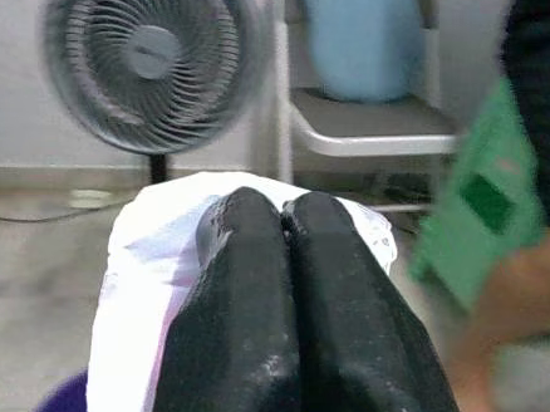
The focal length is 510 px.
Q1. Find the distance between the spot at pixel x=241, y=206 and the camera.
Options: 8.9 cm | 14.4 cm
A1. 8.9 cm

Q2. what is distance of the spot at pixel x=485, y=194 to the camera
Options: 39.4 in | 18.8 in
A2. 39.4 in

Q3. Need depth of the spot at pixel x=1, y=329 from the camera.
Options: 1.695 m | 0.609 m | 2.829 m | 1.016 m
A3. 1.016 m

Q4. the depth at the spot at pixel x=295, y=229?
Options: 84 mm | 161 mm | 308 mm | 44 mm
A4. 84 mm

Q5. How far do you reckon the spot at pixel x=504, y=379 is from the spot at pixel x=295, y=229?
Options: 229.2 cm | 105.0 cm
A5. 105.0 cm

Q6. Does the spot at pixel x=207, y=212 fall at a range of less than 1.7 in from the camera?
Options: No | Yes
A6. No

